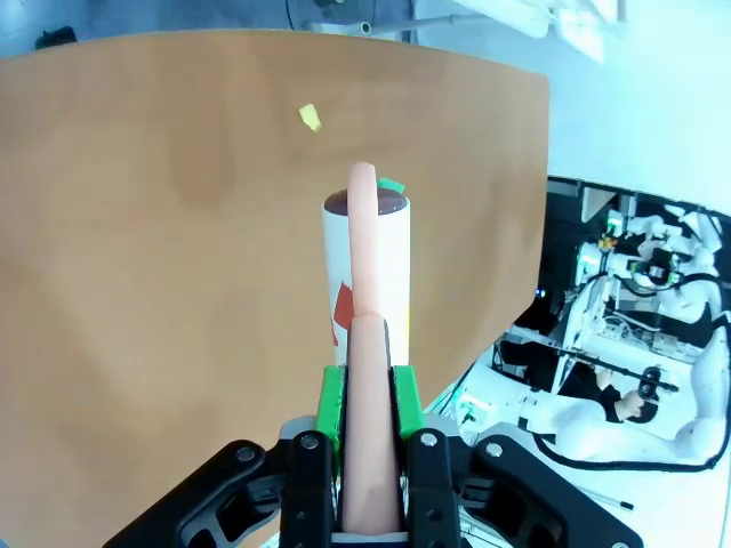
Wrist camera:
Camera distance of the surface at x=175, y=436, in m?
Around 0.349 m.
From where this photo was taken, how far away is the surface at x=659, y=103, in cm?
Around 108.2 cm.
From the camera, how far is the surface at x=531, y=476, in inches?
Around 3.6 in.
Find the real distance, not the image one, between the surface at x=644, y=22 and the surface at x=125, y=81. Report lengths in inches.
Around 61.2 in.
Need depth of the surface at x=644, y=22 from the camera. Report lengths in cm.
Around 98.6 cm.
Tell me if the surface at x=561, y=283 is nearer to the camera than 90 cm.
Nope.
